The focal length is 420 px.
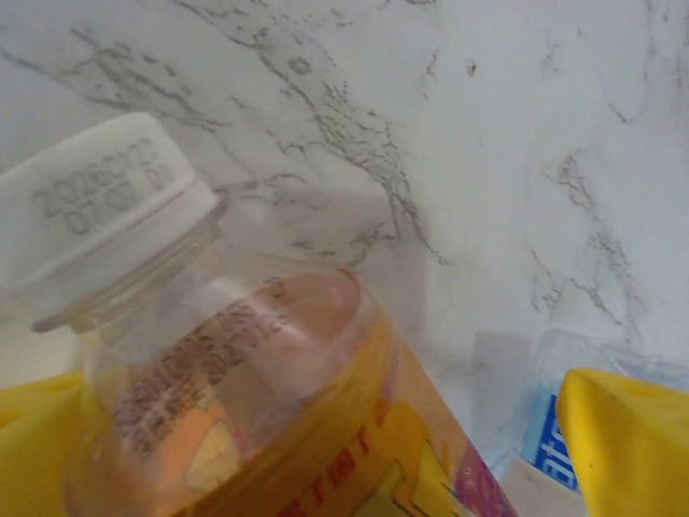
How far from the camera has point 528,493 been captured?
0.559ft

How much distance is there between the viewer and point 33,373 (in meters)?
0.084

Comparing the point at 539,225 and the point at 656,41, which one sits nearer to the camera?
the point at 539,225

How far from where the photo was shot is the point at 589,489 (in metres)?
0.084

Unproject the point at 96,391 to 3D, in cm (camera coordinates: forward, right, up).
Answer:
(8.0, -4.7, -2.6)

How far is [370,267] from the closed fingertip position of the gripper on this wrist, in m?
0.037

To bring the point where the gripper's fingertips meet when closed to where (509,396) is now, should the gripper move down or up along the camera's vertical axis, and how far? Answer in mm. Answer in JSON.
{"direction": "down", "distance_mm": 23}

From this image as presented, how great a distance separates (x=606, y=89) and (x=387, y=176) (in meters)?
0.109

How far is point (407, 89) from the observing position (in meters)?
0.118

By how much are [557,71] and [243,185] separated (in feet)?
0.395

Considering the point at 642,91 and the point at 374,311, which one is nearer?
the point at 374,311

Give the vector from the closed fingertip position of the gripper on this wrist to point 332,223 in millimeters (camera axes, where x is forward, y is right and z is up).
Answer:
(17, -4, 38)

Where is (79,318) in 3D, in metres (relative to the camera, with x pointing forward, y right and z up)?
(0.080, -0.051, -0.012)

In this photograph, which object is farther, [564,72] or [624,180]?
[624,180]

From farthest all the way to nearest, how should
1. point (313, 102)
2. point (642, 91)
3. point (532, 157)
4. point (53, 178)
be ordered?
point (642, 91), point (532, 157), point (313, 102), point (53, 178)

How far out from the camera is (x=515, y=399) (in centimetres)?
15.8

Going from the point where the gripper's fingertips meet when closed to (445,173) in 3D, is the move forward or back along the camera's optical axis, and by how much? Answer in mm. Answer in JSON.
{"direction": "forward", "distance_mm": 33}

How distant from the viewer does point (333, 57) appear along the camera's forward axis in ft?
0.349

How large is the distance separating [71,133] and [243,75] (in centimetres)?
3.8

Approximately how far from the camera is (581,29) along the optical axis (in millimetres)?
151

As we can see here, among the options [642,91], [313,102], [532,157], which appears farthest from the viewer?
[642,91]

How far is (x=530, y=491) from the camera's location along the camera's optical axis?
171mm

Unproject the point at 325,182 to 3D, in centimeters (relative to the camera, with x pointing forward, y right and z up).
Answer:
(11.0, -0.5, 1.9)

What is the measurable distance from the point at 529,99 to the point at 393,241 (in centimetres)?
7.2

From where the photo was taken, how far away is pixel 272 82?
100 mm

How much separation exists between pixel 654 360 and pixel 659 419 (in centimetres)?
17.4

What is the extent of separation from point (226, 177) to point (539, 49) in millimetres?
116
